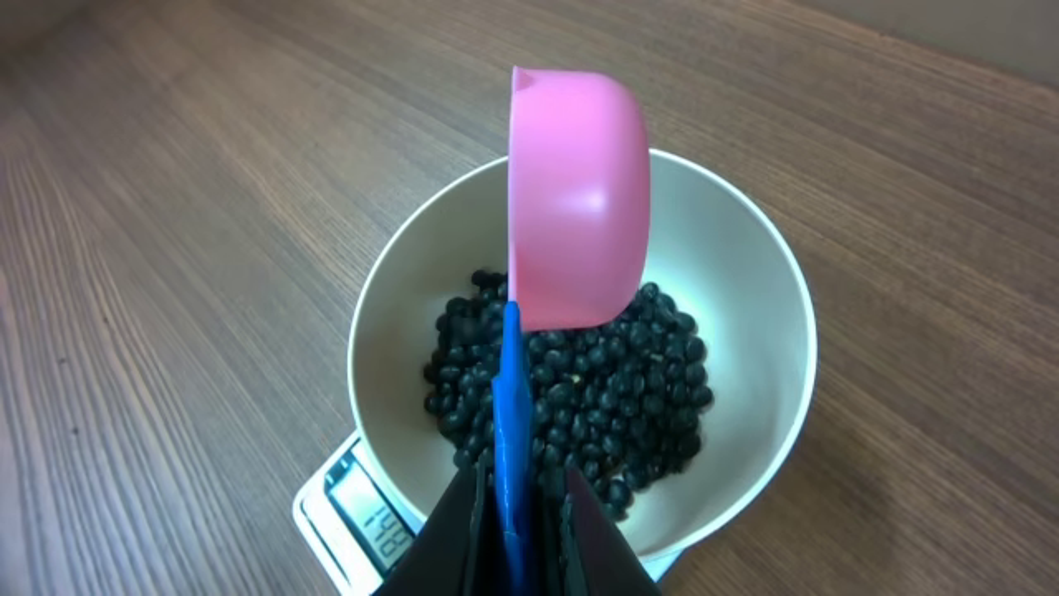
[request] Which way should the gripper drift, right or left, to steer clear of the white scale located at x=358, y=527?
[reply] right
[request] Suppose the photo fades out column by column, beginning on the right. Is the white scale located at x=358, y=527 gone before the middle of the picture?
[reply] no
